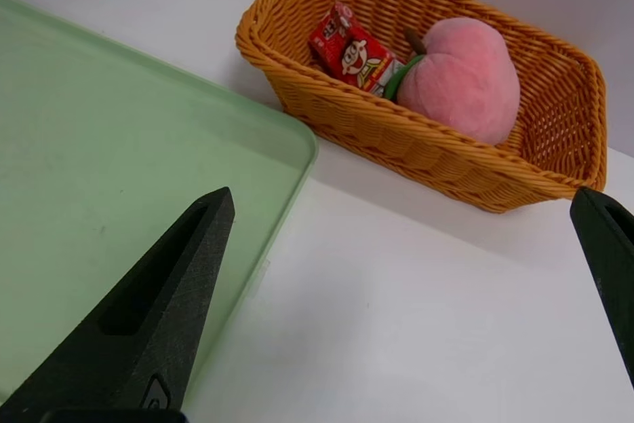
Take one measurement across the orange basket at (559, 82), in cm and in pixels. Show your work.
Actual size ≈ 29.2 cm
Opposite edges: (254, 2), (605, 164)
Size in the image = √((605 - 254)² + (164 - 2)²) = 387 px
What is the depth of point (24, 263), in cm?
27.1
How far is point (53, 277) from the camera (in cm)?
27.1
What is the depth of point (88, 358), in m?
0.067
